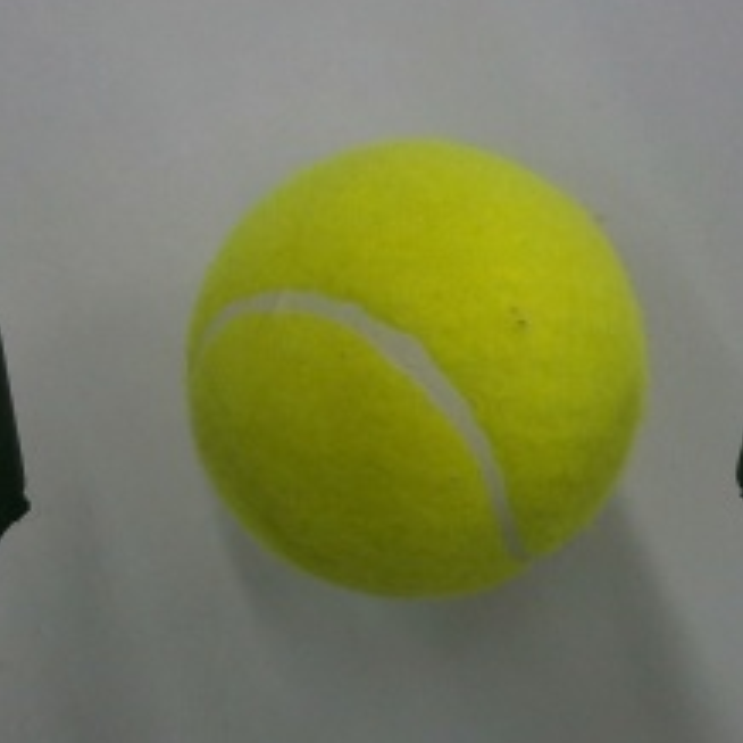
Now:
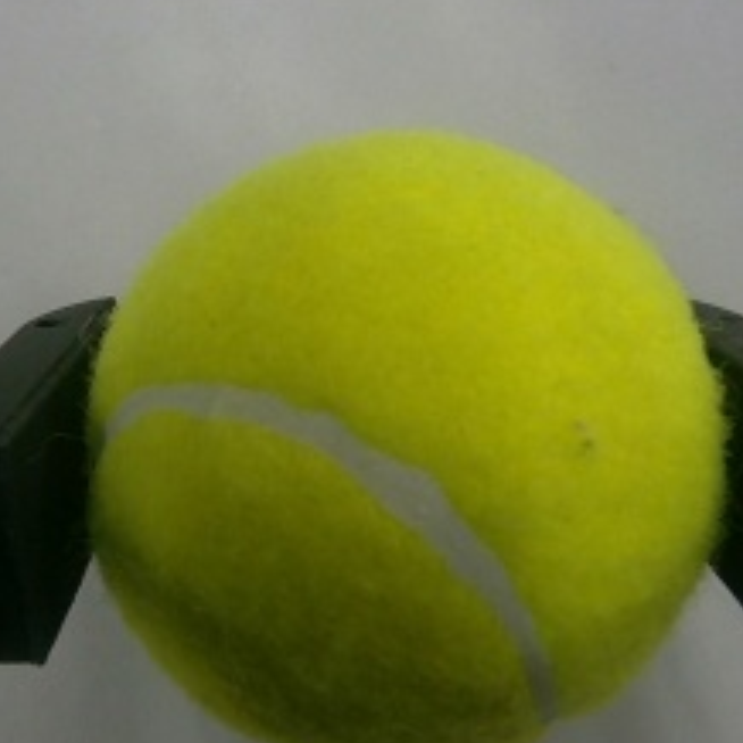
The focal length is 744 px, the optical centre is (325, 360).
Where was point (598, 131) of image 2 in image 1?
[587, 152]
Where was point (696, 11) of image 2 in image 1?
[668, 58]
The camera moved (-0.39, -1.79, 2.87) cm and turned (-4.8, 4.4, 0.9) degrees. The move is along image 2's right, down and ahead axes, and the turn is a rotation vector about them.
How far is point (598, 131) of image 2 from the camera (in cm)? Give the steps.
In image 1: (587, 152)
Lens distortion: small
With the camera's turn undone = (587, 152) rotated by (4.8, -4.4, -0.9) degrees = (527, 85)
Disparity in x = 527 - 598 = -71 px
Pixels from centre = 527 - 325 = 202 px
Depth = (focal length * move right - pixels from centre * move ahead) / disparity = (744 * (-0.39) - 202 * 2.87) / (-71) = (-290.16 - 579.74) / (-71) = -869.9 / (-71) = 12.3 cm
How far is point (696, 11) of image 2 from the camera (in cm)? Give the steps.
In image 1: (668, 58)
Lens distortion: small
With the camera's turn undone = (668, 58) rotated by (4.8, -4.4, -0.9) degrees = (607, -11)
Disparity in x = 607 - 696 = -89 px
Pixels from centre = 607 - 325 = 282 px
Depth = (focal length * move right - pixels from centre * move ahead) / disparity = (744 * (-0.39) - 282 * 2.87) / (-89) = (-290.16 - 809.34) / (-89) = -1099.5 / (-89) = 12.4 cm
